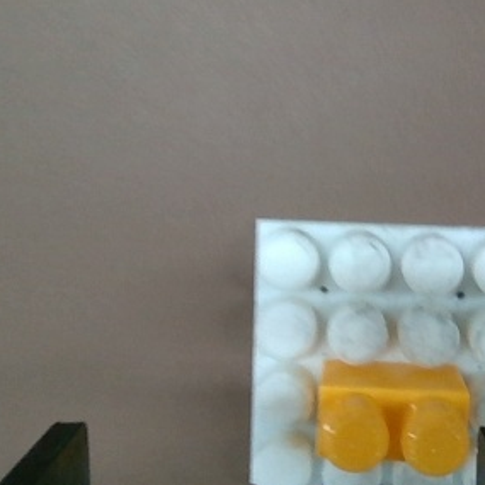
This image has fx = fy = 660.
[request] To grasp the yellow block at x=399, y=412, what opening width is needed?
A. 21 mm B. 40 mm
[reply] B.
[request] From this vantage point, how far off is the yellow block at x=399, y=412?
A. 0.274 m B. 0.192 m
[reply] A.
